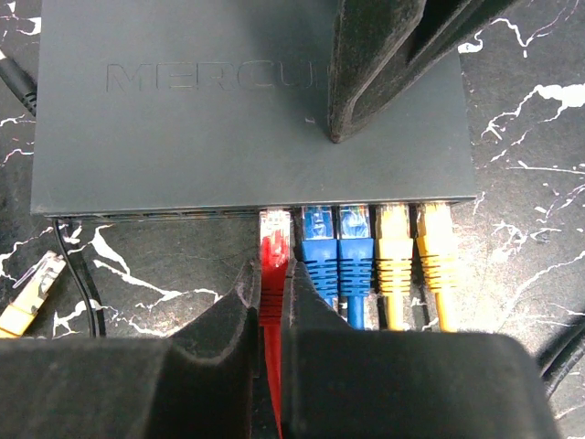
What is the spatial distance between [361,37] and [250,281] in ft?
0.24

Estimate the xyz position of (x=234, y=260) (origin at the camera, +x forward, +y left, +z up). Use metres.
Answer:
(0.161, 0.023, -0.016)

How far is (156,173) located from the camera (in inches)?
5.49

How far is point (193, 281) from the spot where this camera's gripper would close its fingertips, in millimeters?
35

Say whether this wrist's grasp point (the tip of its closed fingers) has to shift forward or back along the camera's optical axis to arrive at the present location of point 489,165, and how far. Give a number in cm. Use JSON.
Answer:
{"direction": "forward", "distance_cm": 2.4}

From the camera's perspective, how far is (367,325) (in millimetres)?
157

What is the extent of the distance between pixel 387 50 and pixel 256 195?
7.0 centimetres

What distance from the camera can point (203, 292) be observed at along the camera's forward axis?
158 mm

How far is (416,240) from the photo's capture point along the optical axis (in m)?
0.16

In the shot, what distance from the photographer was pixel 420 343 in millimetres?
33

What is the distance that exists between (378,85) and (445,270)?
0.239 ft

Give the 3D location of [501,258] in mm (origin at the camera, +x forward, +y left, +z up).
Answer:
(167, -89, -17)

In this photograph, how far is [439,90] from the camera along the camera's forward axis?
0.493 ft

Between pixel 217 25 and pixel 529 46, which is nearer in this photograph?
pixel 217 25

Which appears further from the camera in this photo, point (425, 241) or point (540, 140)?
point (540, 140)

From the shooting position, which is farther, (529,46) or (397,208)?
(529,46)

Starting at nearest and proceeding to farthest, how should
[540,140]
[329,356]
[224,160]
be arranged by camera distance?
1. [329,356]
2. [224,160]
3. [540,140]

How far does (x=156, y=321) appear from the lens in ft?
0.51

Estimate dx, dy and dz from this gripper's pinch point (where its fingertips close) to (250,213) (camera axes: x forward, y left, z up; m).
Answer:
(0.009, 0.011, 0.022)

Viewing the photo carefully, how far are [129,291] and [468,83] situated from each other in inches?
6.76

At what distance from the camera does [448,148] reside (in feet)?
0.48

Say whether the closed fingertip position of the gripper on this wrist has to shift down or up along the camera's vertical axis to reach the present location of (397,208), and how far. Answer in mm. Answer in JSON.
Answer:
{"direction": "up", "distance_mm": 23}

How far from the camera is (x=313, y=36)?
152mm

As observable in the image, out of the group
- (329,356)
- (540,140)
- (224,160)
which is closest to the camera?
(329,356)

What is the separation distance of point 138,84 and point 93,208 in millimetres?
47

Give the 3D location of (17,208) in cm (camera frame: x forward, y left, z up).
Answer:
(16.0, 11.1, 0.4)

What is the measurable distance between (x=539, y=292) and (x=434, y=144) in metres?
0.08
